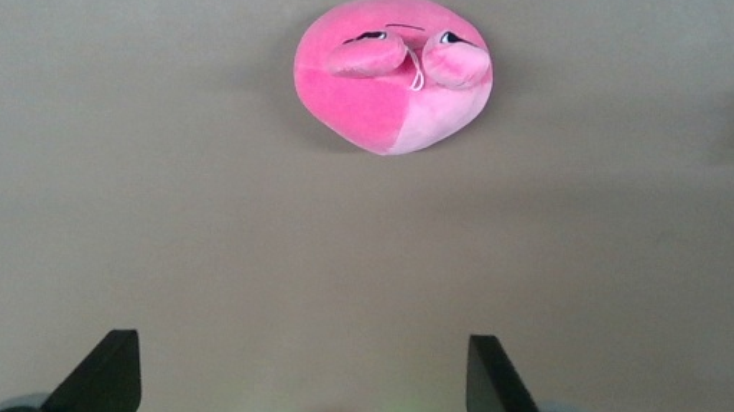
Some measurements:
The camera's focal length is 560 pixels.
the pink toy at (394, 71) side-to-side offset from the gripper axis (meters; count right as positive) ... +0.05
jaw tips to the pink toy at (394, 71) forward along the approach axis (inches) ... 11
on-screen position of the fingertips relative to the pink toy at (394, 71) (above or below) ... below
